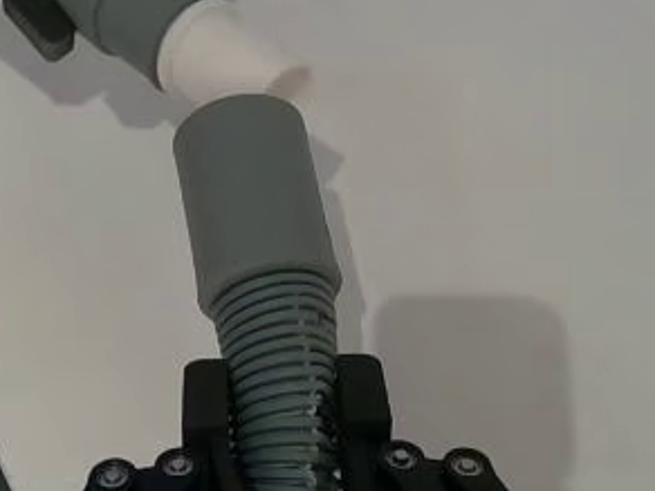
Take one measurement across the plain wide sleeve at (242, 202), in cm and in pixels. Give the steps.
True size: about 2.7 cm
Edges: (186, 215), (318, 185)
Size in the image = sqrt((318 - 186)^2 + (215 - 185)^2) = 135 px
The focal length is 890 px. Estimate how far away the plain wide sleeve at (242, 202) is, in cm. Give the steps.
Distance from the camera = focal length * true size / size in the image = 890 * 2.7 / 135 = 17.8 cm
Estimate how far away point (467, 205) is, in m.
0.270
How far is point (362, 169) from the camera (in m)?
0.283
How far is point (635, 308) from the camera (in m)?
0.244
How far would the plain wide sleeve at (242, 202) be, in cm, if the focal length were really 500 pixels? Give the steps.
Distance from the camera = focal length * true size / size in the image = 500 * 2.7 / 135 = 10.0 cm
